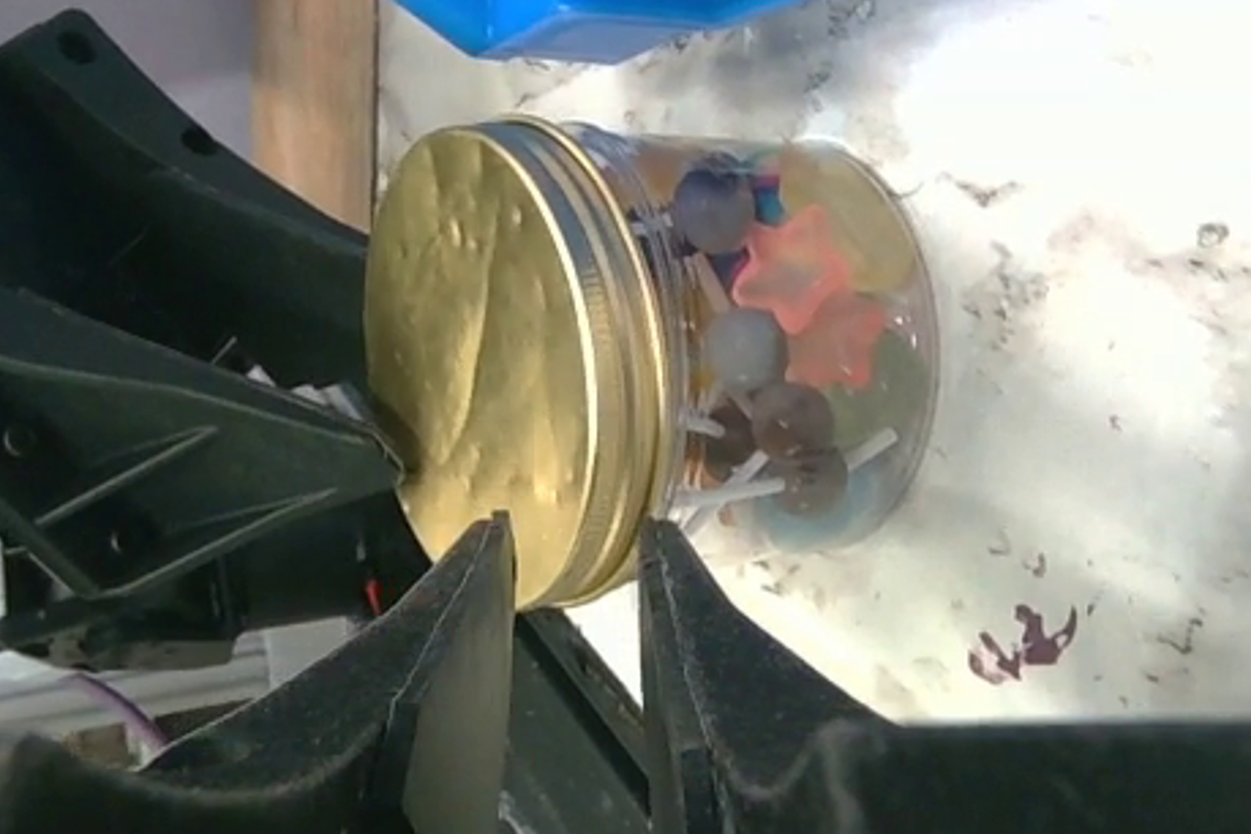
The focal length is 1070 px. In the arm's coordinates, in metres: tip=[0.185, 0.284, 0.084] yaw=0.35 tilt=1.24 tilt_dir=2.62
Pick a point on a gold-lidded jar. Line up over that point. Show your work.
Gold-lidded jar: pixel (587, 372)
Going straight down, the gripper lands at: (630, 539)
Gap right in the image: about -0.001 m
Gap up in the image: about 0.024 m
Image right, in the arm's axes = (cos(yaw), sin(yaw)) = (cos(0.35), sin(0.35)) = (0.939, 0.343)
Image up, in the arm's axes = (-sin(yaw), cos(yaw)) = (-0.343, 0.939)
Move = gap right * image right + gap up * image up = -0.001 * (0.939, 0.343) + 0.024 * (-0.343, 0.939) = (-0.009, 0.022) m
Target = tip + move = (0.185, 0.284) + (-0.009, 0.022) = (0.176, 0.306) m
Length of the move = sqrt((-0.009)^2 + 0.022^2) = 0.024 m
Lined up to begin with (within 0.02 m)? 0.024 >= 0.02, so no
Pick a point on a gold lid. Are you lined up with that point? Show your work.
Gold lid: pixel (513, 363)
Going straight down, the gripper lands at: (630, 539)
Gap right in the image: about -0.023 m
Gap up in the image: about 0.025 m
Image right, in the arm's axes = (cos(yaw), sin(yaw)) = (cos(0.35), sin(0.35)) = (0.939, 0.343)
Image up, in the arm's axes = (-sin(yaw), cos(yaw)) = (-0.343, 0.939)
Move = gap right * image right + gap up * image up = -0.023 * (0.939, 0.343) + 0.025 * (-0.343, 0.939) = (-0.030, 0.016) m
Target = tip + move = (0.185, 0.284) + (-0.030, 0.016) = (0.155, 0.300) m
Length of the move = sqrt((-0.030)^2 + 0.016^2) = 0.034 m
Lined up (within 0.02 m)? 0.034 >= 0.02, so no
